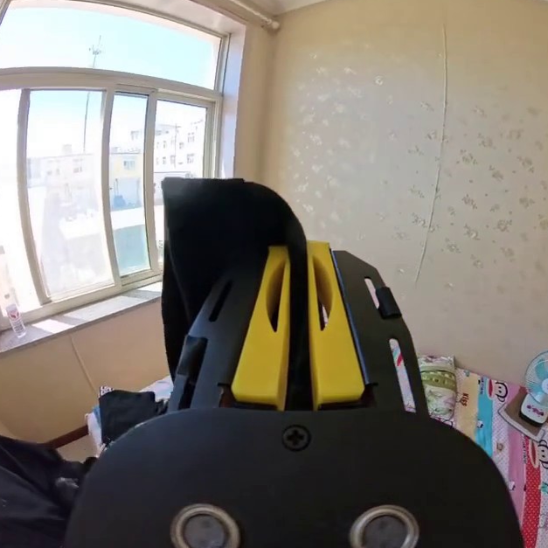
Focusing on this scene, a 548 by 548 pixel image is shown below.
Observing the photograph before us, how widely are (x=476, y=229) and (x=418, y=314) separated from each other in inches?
25.31

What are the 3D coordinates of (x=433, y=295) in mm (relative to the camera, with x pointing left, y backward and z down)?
(-985, -1318, 157)

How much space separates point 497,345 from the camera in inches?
43.08

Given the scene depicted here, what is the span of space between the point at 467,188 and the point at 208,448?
1.57m

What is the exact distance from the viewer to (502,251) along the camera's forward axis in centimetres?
99.5

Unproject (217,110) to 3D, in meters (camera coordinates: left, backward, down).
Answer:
(0.463, -1.596, -1.239)

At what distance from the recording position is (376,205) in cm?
142.8

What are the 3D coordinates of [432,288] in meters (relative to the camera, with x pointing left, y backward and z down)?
(-0.971, -1.319, 0.112)

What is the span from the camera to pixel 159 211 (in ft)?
4.92

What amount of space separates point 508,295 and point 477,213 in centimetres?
52.6

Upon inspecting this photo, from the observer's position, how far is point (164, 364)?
1.60m

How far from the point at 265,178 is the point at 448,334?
177.8 cm

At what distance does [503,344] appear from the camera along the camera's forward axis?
106.6cm

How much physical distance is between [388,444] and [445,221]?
1530mm

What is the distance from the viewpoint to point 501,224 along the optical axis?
3.186 feet

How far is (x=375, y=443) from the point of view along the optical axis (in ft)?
0.15

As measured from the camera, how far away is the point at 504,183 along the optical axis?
90.0 cm

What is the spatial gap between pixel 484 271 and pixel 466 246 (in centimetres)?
19.0
